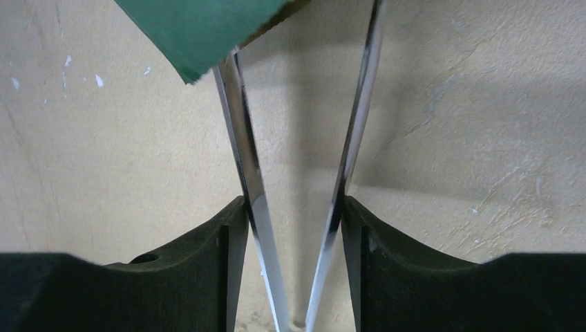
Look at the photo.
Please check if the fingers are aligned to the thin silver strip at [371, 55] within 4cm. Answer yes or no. No
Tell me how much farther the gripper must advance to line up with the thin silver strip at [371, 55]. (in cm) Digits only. 4.0
